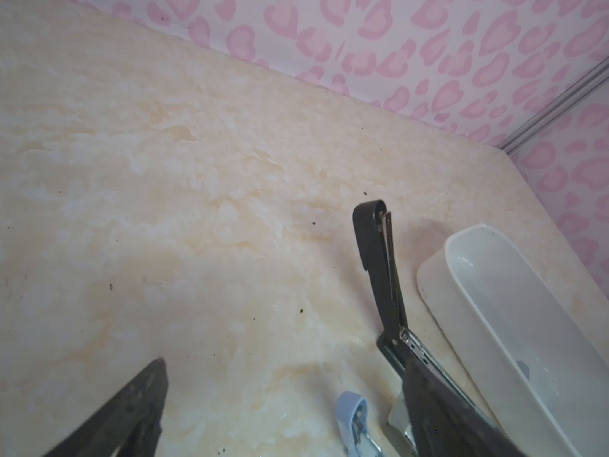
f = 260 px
depth reading for the spot at (541, 138): 751 mm.
true distance the spot at (361, 25) to the spot at (346, 220): 376 mm.
the spot at (385, 365) z-depth: 288 mm.
estimated depth of the spot at (413, 104): 655 mm.
distance camera to the spot at (346, 220): 376 mm.
